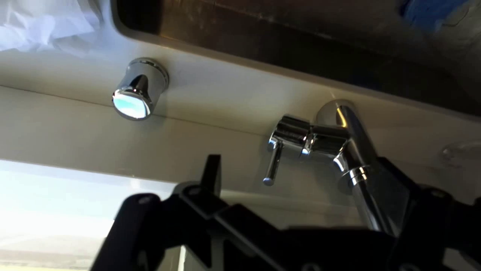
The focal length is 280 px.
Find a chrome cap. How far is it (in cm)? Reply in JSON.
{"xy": [140, 88], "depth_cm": 27.7}
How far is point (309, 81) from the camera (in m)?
0.339
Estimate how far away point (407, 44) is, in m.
0.486
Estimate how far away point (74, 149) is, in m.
0.292
